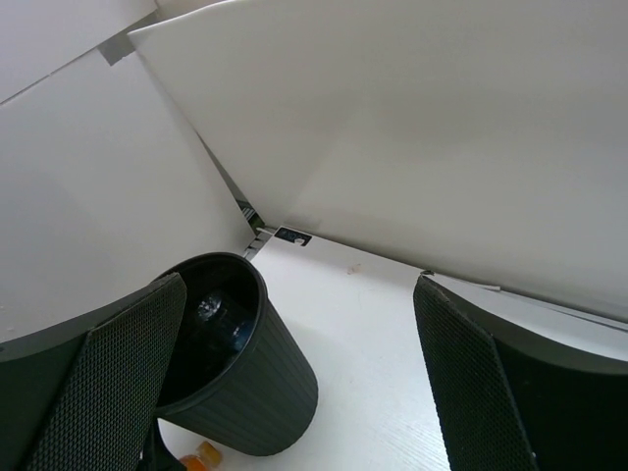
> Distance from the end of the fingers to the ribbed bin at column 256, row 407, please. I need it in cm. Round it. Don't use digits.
Forty-one centimetres
